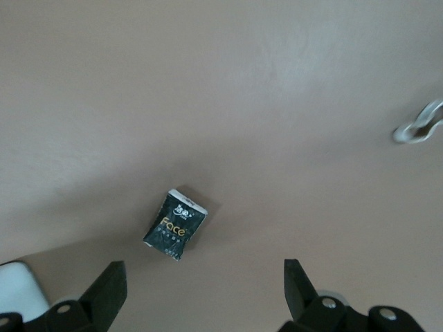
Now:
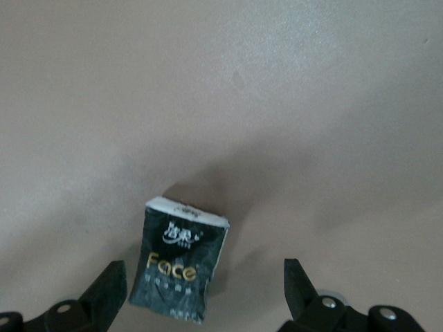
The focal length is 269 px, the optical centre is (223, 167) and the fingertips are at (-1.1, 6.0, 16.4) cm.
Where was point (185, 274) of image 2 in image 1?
[179, 232]
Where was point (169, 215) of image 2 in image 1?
[179, 201]
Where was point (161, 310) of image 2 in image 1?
[160, 248]
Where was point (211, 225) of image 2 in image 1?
[199, 211]
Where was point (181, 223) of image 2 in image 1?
[184, 206]
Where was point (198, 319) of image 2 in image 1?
[177, 257]
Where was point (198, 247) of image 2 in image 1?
[189, 220]
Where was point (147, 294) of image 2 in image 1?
[155, 237]
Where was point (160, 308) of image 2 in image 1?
[159, 247]
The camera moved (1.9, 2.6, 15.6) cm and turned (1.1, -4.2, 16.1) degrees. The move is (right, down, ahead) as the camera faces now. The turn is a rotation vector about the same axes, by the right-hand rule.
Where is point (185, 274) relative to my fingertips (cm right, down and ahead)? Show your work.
Same point in image 1: (179, 232)
Lens distortion: small
With the camera's turn undone = (179, 232) rotated by (-1.1, 4.2, -16.1) degrees = (219, 244)
Shift in x = 219 - 185 = 34 px
Pixels from centre = 219 - 223 = -4 px
Depth = (focal length × move right - pixels from centre × move ahead) / shift = (269 × 1.9 - (-4) × 15.6) / 34 = (511.1 - (-62.4)) / 34 = 573.5 / 34 = 16.9 cm
Right of the camera = (x - centre x) × depth / focal length = (185 - 223) × 16.9 / 269 = -2.4 cm
Down from the camera = (y - centre y) × depth / focal length = (274 - 167) × 16.9 / 269 = 6.7 cm
Offset = (right, down, depth) - fingertips = (-2.4, 6.7, 16.9) - (-1.1, 6.0, 16.4) = (-1.3, 0.7, 0.5) cm
Would the fingertips close on that exact spot? yes
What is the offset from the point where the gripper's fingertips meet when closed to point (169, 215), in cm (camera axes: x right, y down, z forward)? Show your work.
Same point in image 1: (179, 201)
Lens distortion: small
With the camera's turn undone = (179, 201) rotated by (-1.1, 4.2, -16.1) degrees = (210, 214)
Shift in x = 210 - 169 = 41 px
Pixels from centre = 210 - 223 = -13 px
Depth = (focal length × move right - pixels from centre × move ahead) / shift = (269 × 1.9 - (-13) × 15.6) / 41 = (511.1 - (-202.8)) / 41 = 713.9 / 41 = 17.4 cm
Right of the camera = (x - centre x) × depth / focal length = (169 - 223) × 17.4 / 269 = -3.5 cm
Down from the camera = (y - centre y) × depth / focal length = (215 - 167) × 17.4 / 269 = 3.1 cm
Offset = (right, down, depth) - fingertips = (-3.5, 3.1, 17.4) - (-1.1, 6.0, 16.4) = (-2.4, -2.9, 1.0) cm
Would the fingertips close on that exact spot? no
